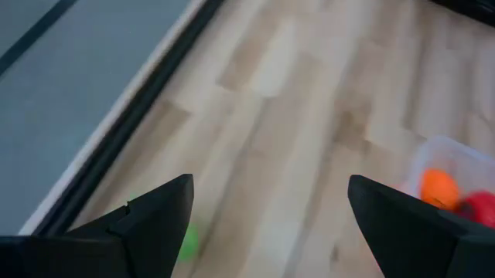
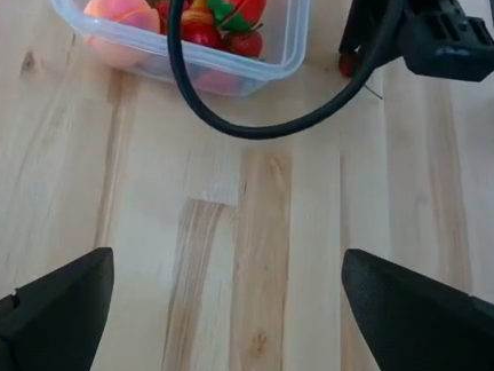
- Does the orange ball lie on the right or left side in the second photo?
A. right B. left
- B. left
